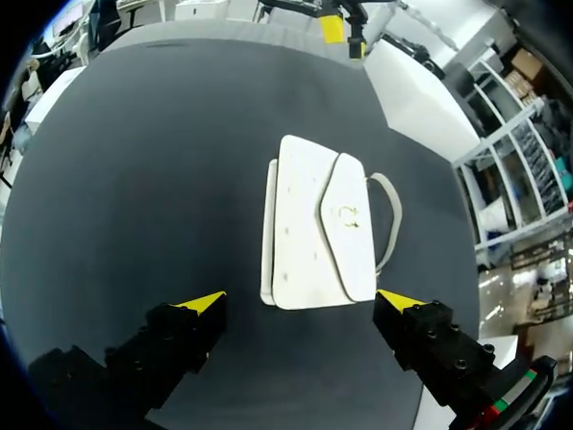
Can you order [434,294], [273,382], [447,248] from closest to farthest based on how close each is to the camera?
[273,382]
[434,294]
[447,248]

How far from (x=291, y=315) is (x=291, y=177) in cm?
16.4

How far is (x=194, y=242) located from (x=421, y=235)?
0.395 m

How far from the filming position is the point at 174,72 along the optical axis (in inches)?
12.59

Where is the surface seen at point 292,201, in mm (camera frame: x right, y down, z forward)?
(7, -14, 217)

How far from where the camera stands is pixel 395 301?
84 mm

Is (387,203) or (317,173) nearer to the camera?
(317,173)

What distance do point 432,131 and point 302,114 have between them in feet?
1.213

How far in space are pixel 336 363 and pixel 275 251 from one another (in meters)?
0.183

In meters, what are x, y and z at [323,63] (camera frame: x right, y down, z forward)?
(0.101, -0.451, 0.478)

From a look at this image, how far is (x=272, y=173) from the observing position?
0.288 m

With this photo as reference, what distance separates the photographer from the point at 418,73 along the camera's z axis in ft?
1.273

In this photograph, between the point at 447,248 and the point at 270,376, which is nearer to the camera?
the point at 270,376

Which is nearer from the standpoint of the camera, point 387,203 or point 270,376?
point 270,376

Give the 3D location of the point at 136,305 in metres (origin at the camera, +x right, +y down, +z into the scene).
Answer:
(-0.183, 0.106, 0.177)

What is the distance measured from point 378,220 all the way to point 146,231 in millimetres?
346

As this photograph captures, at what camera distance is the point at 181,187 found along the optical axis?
0.246 metres

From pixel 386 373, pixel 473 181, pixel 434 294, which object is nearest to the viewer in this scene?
pixel 386 373

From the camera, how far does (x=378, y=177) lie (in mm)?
344

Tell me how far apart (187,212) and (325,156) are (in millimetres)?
190

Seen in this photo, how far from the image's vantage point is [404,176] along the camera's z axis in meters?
0.383

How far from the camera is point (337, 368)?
0.213m

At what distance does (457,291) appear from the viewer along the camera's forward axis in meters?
0.326
